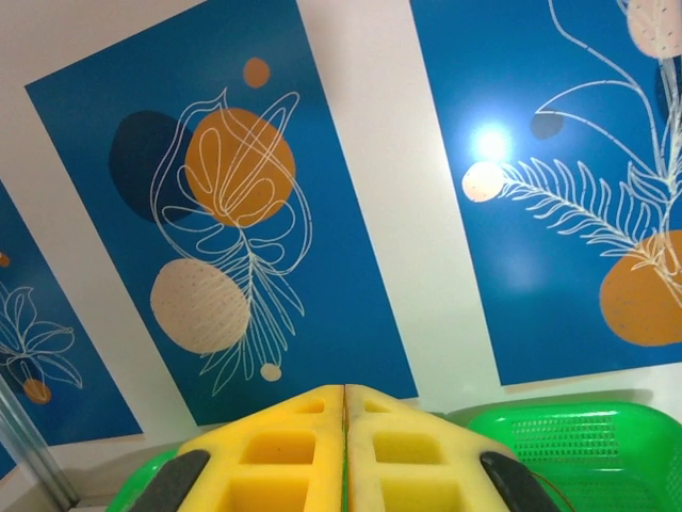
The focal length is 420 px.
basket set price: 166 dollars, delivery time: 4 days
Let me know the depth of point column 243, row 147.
56.4cm
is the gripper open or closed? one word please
closed
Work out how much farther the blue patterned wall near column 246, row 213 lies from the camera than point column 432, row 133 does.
8.6cm
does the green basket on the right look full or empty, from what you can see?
looks mostly empty
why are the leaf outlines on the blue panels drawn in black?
they're not black, the leaf outlines are white.
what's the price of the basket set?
166 dollars
